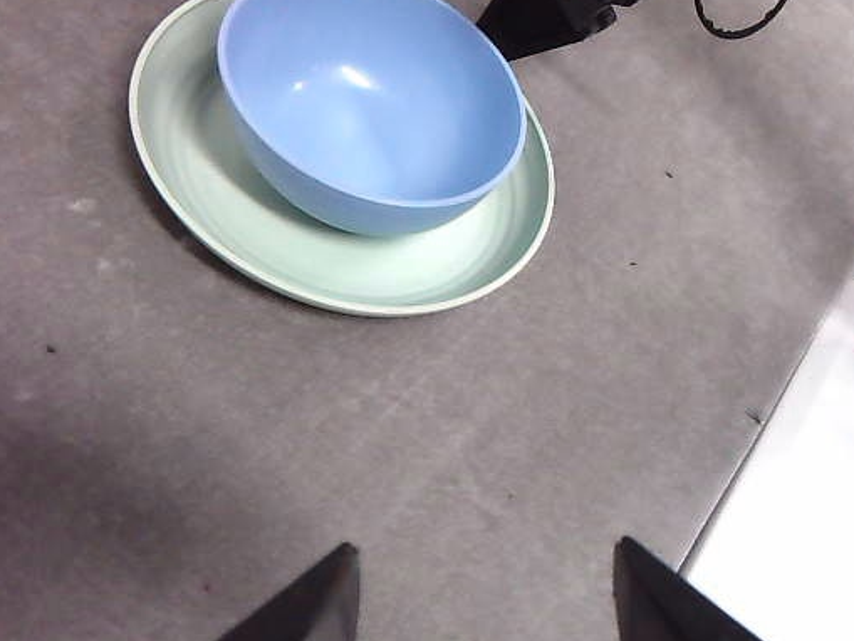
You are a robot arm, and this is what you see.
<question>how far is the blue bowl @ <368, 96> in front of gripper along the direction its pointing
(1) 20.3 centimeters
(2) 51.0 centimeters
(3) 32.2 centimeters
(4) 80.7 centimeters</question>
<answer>3</answer>
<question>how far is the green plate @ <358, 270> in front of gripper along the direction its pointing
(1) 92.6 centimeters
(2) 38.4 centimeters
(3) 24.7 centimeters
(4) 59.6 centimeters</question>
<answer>3</answer>
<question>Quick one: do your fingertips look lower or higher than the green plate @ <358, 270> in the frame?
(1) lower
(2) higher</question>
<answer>1</answer>
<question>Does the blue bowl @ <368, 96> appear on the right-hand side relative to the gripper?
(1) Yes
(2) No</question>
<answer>2</answer>
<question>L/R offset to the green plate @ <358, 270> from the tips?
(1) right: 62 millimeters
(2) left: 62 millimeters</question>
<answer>2</answer>
